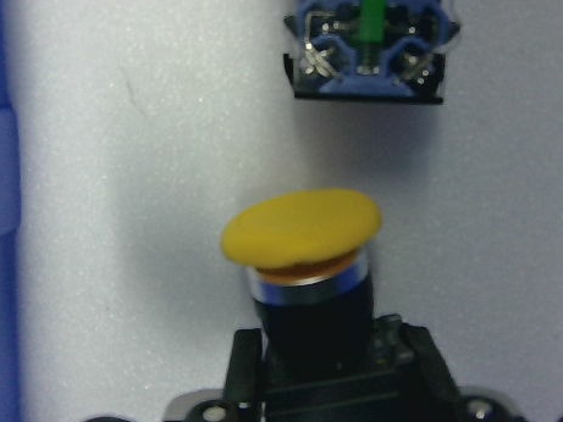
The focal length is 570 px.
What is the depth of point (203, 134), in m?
0.155
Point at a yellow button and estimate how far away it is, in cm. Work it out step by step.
Location: (307, 226)
Opposite edges: (222, 240), (380, 216)
Apparent size = √((380 − 222)² + (240 − 216)²) = 160 px
True size ≈ 3.9 cm
Distance = focal length × true size / apparent size = 570 × 3.9 / 160 = 13.9 cm
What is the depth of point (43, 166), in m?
0.156
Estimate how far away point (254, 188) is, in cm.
15.7
